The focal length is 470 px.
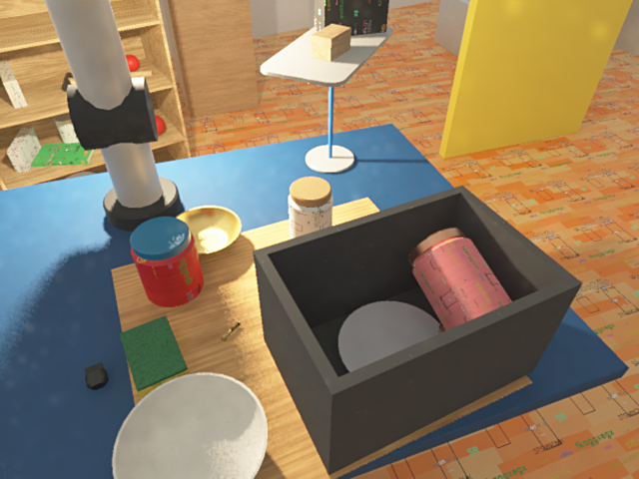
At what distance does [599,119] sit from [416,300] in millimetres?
2316

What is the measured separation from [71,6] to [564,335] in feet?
2.577

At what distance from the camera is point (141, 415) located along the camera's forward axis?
0.532 meters

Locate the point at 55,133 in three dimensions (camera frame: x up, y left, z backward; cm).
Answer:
(42.2, 104.7, -184.7)

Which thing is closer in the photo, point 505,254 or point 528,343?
point 528,343

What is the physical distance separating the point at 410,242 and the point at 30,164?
5.202ft

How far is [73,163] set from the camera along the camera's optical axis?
168.1cm

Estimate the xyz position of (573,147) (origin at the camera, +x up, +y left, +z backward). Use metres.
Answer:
(0.444, -1.220, -2.236)

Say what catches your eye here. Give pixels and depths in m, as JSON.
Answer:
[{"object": "block", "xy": [330, 42], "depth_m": 0.756}, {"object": "jar", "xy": [310, 206], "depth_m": 0.695}, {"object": "bowl", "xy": [212, 229], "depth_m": 0.814}]

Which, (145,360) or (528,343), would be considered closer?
(528,343)

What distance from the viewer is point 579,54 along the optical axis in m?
2.024

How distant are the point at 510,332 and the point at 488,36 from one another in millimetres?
1658

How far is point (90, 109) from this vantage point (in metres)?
0.683

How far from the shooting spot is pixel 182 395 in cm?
56.0

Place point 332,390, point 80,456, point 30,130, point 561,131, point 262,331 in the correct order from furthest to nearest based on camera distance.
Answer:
point 561,131, point 30,130, point 262,331, point 80,456, point 332,390

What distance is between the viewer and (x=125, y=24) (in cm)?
151.2

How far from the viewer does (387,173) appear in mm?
959

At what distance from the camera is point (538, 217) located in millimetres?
1838
